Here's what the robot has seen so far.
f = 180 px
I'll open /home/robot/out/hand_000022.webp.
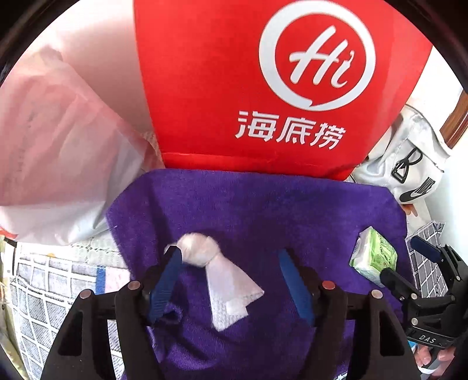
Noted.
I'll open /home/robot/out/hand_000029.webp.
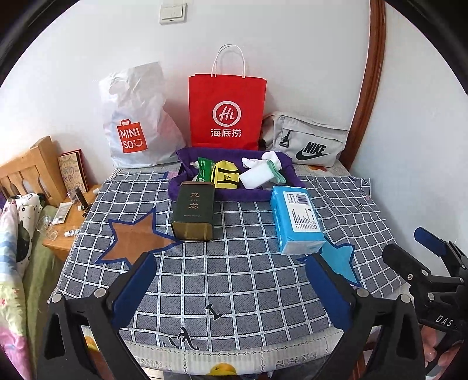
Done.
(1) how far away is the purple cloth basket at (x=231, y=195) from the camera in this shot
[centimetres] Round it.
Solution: 44
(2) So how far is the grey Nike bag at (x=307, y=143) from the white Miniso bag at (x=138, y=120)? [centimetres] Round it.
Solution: 54
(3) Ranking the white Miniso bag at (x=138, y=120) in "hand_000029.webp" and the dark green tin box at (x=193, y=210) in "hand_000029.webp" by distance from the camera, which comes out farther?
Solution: white Miniso bag
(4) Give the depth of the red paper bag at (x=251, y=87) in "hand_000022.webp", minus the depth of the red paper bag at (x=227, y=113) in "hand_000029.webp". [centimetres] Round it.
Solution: -40
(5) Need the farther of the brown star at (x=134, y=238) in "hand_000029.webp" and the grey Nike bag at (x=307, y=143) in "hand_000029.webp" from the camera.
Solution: grey Nike bag
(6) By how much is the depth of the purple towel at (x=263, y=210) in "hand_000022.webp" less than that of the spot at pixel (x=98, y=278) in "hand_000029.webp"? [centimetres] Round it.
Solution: 8
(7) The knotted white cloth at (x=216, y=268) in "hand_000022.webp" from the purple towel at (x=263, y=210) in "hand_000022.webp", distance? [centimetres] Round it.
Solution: 7
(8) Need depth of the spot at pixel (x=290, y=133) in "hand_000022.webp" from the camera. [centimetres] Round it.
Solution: 13
